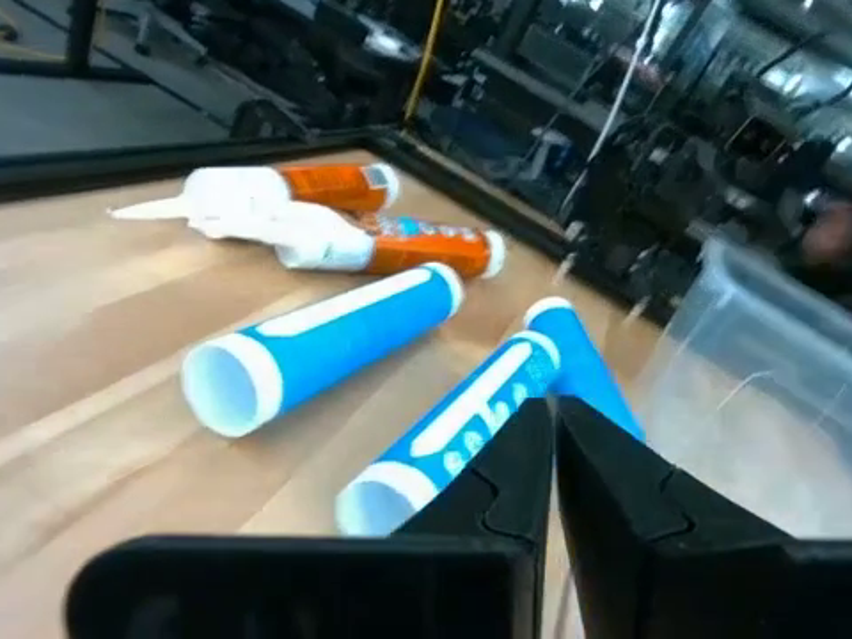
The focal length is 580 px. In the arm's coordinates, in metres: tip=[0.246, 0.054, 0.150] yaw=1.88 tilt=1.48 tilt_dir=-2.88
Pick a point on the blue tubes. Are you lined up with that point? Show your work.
Blue tubes: pixel (322, 338)
Spot straight below the gripper: below the picture
Gap right in the picture ≈ -0.055 m
Gap up in the picture ≈ 0.176 m
Picture right, in the arm's axes = (cos(yaw), sin(yaw)) = (cos(1.88), sin(1.88)) = (-0.304, 0.953)
Picture up, in the arm's axes = (-sin(yaw), cos(yaw)) = (-0.953, -0.304)
Move = gap right × picture right + gap up × picture up = -0.055 × (-0.304, 0.953) + 0.176 × (-0.953, -0.304) = (-0.151, -0.106) m
Goal = tip + move = (0.246, 0.054) + (-0.151, -0.106) = (0.095, -0.052) m
Distance to move = √((-0.151)² + (-0.106)²) = 0.184 m
Lined up (within 0.02 m)? 0.184 ≥ 0.02, so no
